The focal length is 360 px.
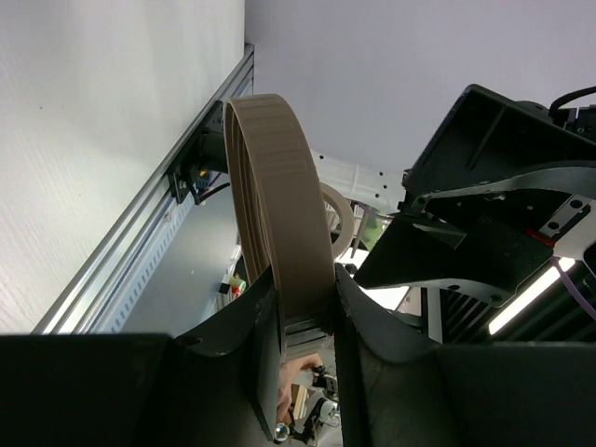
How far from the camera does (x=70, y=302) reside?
347 millimetres

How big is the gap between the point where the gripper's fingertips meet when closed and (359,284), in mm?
91

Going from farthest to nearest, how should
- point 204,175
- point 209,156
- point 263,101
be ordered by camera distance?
point 204,175 → point 209,156 → point 263,101

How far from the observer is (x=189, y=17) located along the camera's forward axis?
1.484 ft

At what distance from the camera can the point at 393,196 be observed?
568mm

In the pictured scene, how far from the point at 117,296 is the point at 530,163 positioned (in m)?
0.438

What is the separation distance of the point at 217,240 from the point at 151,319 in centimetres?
30.1

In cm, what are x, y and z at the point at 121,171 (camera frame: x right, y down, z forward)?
(-19.3, -5.6, 38.6)

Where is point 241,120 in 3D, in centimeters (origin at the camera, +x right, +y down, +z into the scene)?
(-2.0, -3.4, 12.0)

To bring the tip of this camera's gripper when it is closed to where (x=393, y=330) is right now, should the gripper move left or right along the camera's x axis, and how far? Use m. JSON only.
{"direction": "right", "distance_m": 0.019}

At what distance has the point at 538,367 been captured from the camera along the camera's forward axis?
0.032m

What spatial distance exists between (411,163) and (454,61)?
10.05 inches

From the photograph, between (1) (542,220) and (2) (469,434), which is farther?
(1) (542,220)

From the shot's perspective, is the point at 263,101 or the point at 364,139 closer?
the point at 263,101

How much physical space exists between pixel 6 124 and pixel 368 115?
70.3 centimetres

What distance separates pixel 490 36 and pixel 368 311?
0.747m

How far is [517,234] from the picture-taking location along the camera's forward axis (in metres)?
0.239

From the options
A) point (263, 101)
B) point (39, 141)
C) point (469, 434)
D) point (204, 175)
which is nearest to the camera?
point (469, 434)

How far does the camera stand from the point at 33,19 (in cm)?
23.7

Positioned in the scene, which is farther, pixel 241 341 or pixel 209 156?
pixel 209 156

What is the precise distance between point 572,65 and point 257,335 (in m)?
0.838

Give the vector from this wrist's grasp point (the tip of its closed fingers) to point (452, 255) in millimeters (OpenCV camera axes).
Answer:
(106, 4, 112)

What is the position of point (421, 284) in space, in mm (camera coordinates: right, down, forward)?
(81, 41, 247)

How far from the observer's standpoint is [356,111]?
822mm

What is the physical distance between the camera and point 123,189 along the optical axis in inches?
15.61

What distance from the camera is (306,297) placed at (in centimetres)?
11.7

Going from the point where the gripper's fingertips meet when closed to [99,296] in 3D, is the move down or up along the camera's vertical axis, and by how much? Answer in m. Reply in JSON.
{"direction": "down", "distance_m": 0.061}
